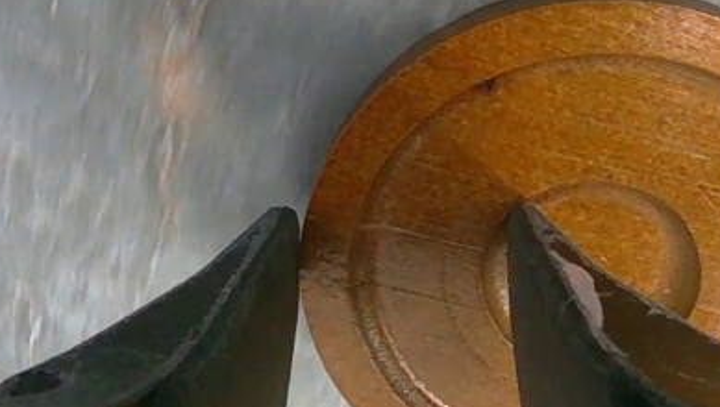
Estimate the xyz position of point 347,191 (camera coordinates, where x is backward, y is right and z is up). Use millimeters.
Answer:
(-150, -2, 3)

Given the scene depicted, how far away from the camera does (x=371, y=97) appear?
142 millimetres

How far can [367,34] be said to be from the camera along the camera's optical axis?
0.469 feet

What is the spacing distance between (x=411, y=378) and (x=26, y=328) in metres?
0.09

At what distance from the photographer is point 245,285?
10.7cm

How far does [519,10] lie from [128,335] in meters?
0.08

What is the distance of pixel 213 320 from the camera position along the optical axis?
0.313 ft

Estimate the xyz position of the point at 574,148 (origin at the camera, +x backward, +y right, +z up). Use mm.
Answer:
(-139, 38, 10)

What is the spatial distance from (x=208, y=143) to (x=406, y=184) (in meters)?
0.04

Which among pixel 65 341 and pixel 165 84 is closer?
pixel 165 84

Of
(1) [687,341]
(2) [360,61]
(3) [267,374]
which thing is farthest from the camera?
(2) [360,61]

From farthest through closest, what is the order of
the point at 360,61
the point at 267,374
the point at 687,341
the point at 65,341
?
the point at 65,341
the point at 360,61
the point at 267,374
the point at 687,341

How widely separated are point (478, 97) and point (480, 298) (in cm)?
4.1

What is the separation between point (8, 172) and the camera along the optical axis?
0.17 metres

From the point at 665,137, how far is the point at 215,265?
7.8 cm

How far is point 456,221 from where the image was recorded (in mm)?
149

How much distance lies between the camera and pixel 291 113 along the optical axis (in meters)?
0.15

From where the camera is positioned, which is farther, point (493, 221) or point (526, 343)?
point (493, 221)

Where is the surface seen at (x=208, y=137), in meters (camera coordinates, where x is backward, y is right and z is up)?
(-0.157, -0.029, 0.013)

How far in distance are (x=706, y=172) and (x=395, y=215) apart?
5.6 cm

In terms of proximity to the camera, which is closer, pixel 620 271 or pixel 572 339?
pixel 572 339

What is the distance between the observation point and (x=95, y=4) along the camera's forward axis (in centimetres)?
14.8

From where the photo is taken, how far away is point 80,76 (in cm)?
15.5
